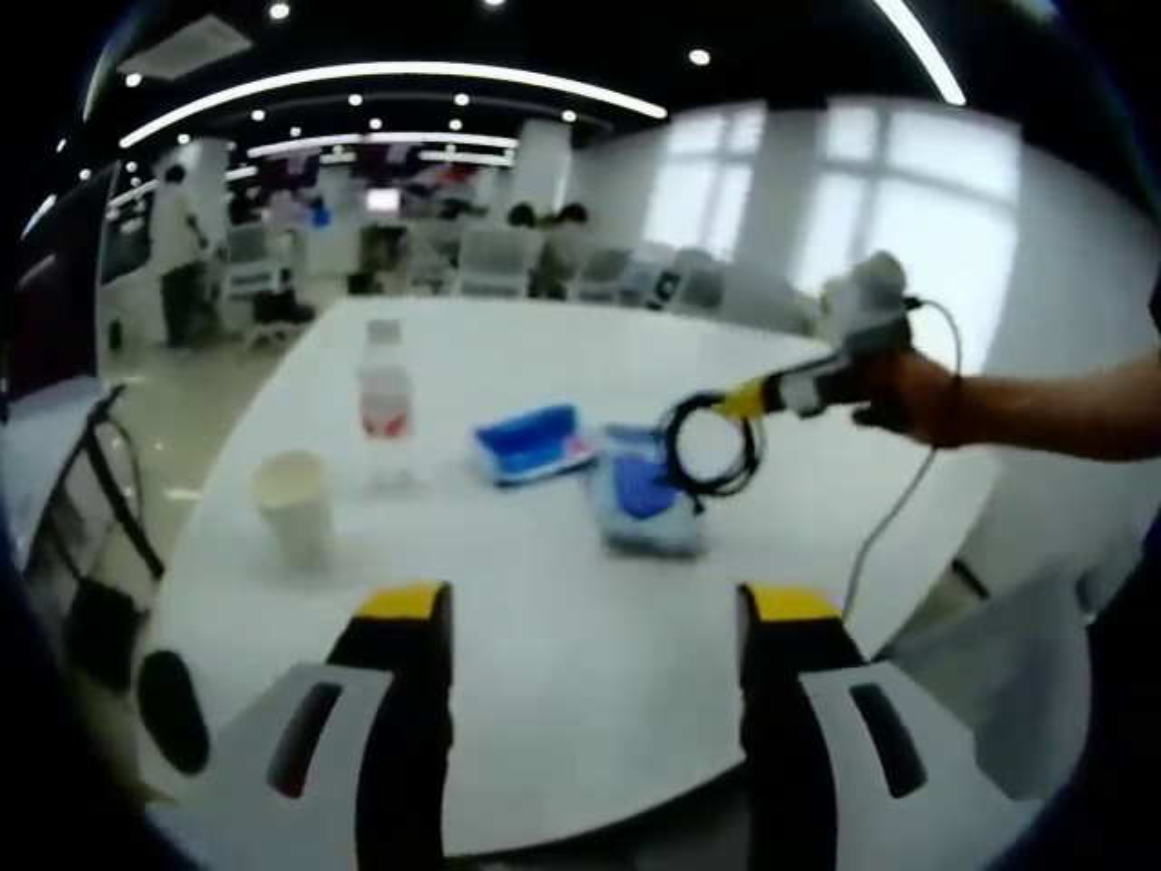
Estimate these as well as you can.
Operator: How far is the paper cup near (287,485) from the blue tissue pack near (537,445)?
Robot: 11.1 inches
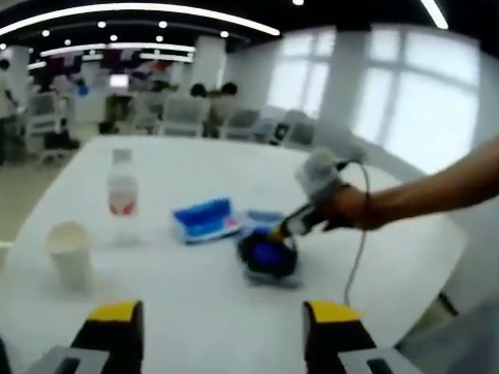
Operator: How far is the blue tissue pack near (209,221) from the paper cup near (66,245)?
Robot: 11.2 inches
